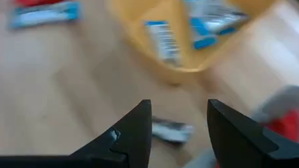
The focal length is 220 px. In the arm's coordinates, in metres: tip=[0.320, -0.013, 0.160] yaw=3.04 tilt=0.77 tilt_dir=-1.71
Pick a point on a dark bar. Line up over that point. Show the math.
Dark bar: pixel (169, 130)
Where the gripper would land: (168, 145)
Error right in the picture ≈ 0.000 m
Error up in the picture ≈ 0.015 m
Picture right, in the arm's axes = (cos(yaw), sin(yaw)) = (cos(3.04), sin(3.04)) = (-0.995, 0.101)
Picture up, in the arm's axes = (-sin(yaw), cos(yaw)) = (-0.101, -0.995)
Move = error right × picture right + error up × picture up = 0.000 × (-0.995, 0.101) + 0.015 × (-0.101, -0.995) = (-0.002, -0.015) m
Goal = tip + move = (0.320, -0.013) + (-0.002, -0.015) = (0.318, -0.028) m
Distance to move = √((-0.002)² + (-0.015)²) = 0.015 m
Lined up to begin with (within 0.02 m)? 0.015 < 0.02, so yes
